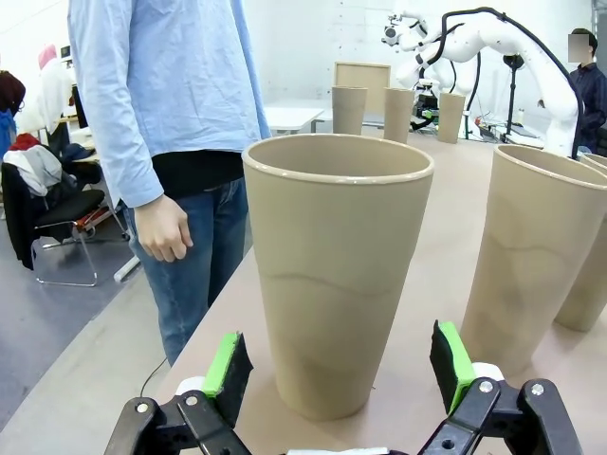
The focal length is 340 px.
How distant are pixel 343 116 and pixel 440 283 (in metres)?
0.57

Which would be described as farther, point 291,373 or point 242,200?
point 242,200

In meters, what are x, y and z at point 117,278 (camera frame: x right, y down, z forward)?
(-1.095, 0.257, 1.794)

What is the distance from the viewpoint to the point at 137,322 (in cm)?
148.8

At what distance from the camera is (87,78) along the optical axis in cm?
41.8

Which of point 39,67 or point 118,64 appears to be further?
point 39,67

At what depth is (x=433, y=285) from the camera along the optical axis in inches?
12.78

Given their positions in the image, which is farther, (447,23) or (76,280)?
(76,280)

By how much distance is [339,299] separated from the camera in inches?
5.56

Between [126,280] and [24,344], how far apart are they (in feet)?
2.41

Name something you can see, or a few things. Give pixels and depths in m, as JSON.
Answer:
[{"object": "tall tan kraft-paper cup", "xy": [336, 256], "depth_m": 0.130}]

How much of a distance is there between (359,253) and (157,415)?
90mm

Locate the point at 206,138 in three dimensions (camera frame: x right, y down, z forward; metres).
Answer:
(-0.179, -0.173, 0.592)

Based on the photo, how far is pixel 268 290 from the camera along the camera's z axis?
0.16m

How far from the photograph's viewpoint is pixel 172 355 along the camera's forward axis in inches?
34.46

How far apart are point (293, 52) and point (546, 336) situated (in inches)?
152.19

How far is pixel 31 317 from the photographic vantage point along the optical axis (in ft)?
4.68

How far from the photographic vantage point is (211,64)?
55.9 cm
